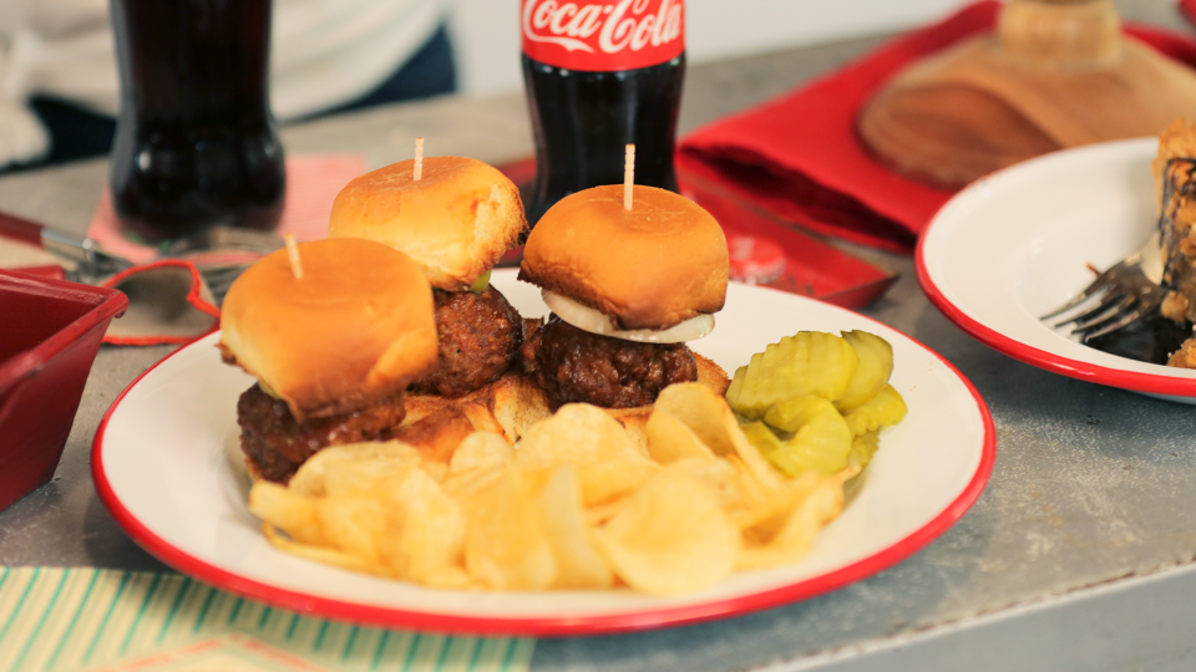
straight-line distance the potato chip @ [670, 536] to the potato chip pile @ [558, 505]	3.1 cm.
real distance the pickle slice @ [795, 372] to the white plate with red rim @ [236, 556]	18.2 cm.
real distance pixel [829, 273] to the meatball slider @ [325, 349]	27.1 cm.
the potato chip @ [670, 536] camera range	42.7 cm.
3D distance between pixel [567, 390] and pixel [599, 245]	5.6 cm.
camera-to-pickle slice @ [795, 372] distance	50.8 cm.
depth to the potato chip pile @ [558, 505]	42.5 cm.
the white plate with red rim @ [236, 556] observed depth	43.6 cm.
